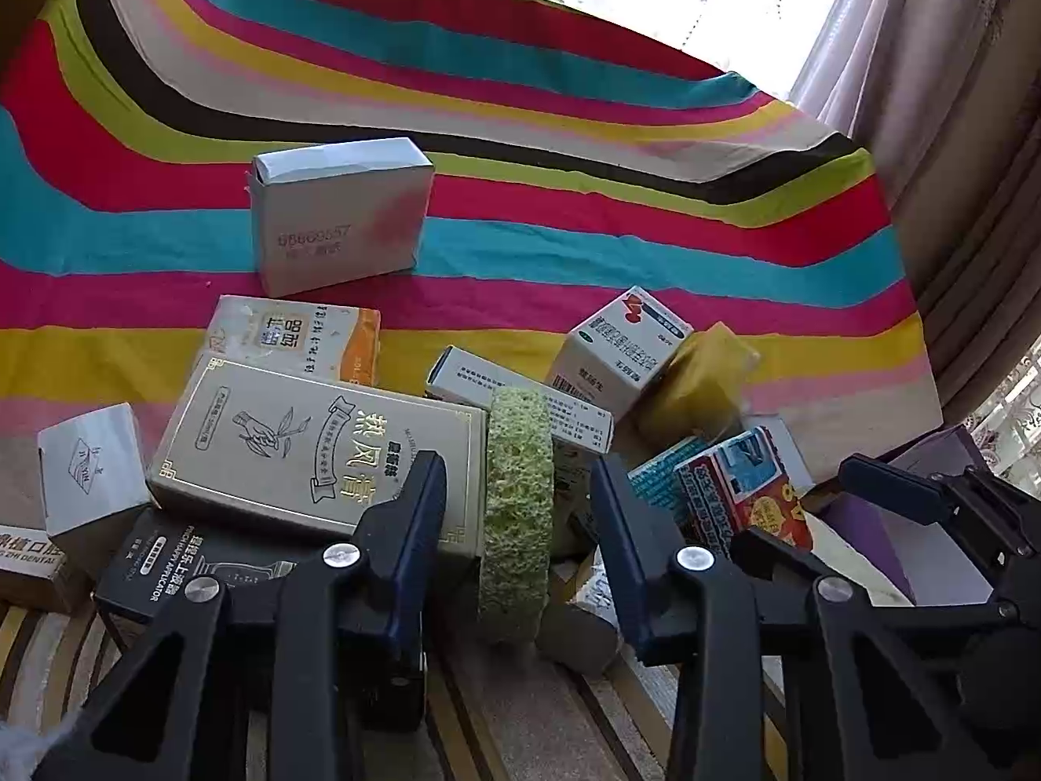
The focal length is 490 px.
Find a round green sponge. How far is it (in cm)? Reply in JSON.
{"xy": [513, 569], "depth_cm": 10.8}
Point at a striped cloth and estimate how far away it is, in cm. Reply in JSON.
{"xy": [604, 162], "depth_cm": 49.3}
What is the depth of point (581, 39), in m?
0.569
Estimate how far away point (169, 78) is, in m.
0.292
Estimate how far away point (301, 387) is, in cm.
13.6
